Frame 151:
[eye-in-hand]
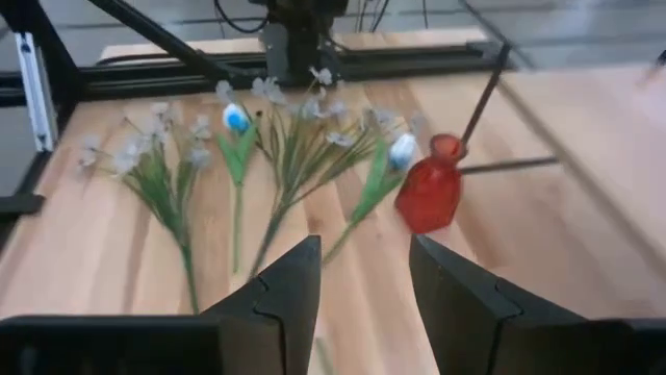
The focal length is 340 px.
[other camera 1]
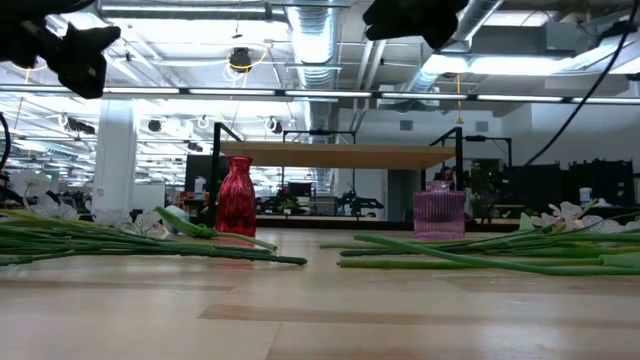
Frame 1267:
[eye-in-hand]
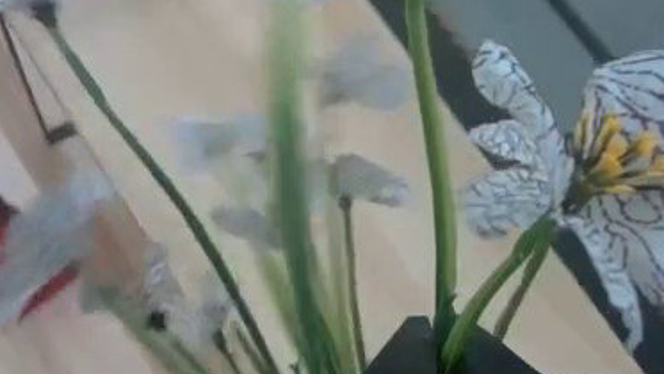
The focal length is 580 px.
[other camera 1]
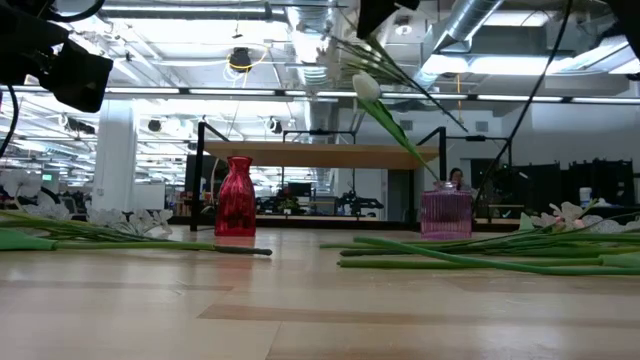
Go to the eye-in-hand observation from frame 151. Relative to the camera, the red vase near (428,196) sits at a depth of 35 centimeters.
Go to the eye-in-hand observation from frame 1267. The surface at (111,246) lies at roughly 43 centimeters from the camera.
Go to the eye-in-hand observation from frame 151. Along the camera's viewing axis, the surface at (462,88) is 58 centimeters out.
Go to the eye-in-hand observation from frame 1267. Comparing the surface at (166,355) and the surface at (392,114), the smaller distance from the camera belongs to the surface at (392,114).
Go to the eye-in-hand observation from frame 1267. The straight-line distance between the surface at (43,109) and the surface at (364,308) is 31 centimeters.
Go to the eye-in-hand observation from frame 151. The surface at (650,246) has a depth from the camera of 22 centimeters.
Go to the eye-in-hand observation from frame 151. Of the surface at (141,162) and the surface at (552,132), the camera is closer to the surface at (552,132).
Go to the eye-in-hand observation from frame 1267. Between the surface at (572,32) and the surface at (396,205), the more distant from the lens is the surface at (572,32).
